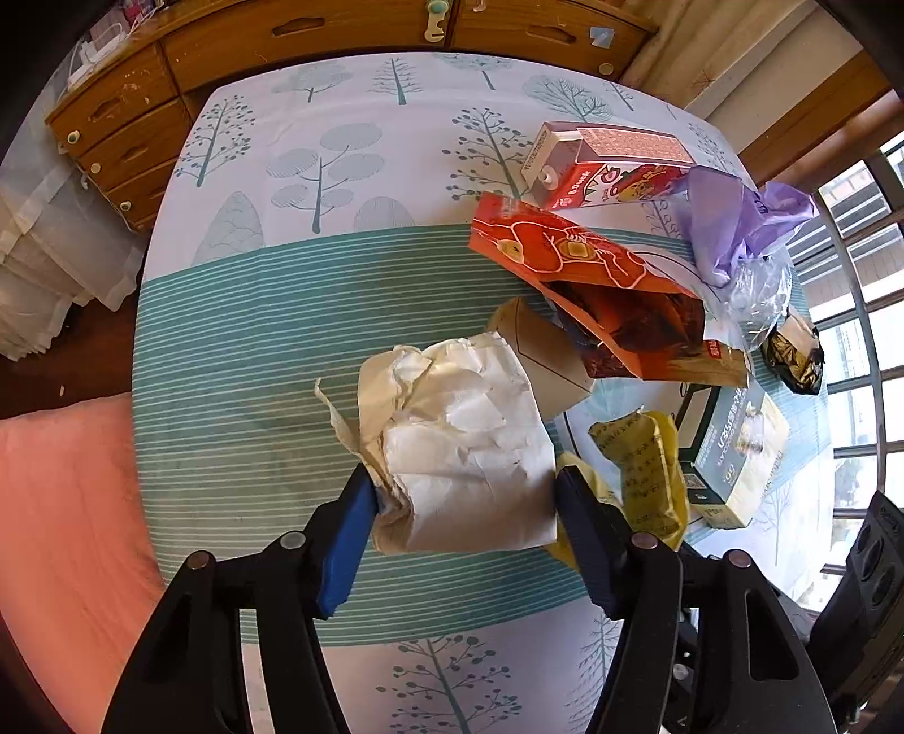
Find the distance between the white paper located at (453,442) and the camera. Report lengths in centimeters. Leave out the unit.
11.0

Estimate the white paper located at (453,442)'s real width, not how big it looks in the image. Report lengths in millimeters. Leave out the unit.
60

